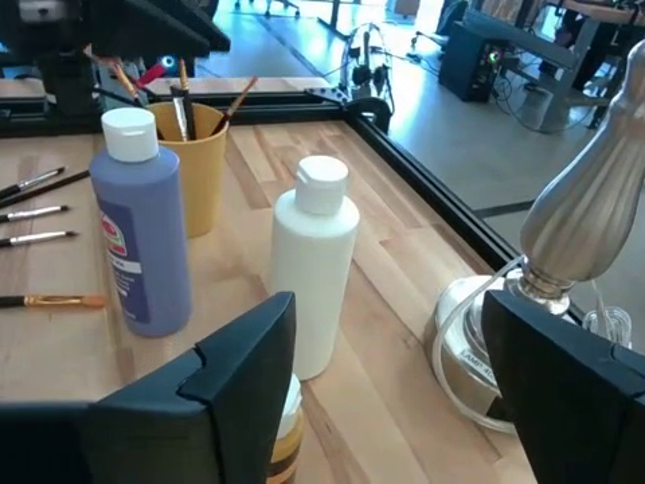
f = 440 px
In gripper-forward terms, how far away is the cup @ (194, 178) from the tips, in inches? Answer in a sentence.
The forward distance from the fingertips along the gripper's pointing direction to the cup @ (194, 178) is 10.7 inches.

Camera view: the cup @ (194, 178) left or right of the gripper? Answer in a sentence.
The lateral correction needed for the cup @ (194, 178) is to the left.

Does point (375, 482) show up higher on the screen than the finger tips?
No.

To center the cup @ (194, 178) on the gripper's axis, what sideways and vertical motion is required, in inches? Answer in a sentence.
It's 6.0 inches to the left and 1.1 inches down in the gripper's frame.

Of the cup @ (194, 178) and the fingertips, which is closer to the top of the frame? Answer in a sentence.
The cup @ (194, 178) is closer to the top edge than the fingertips.

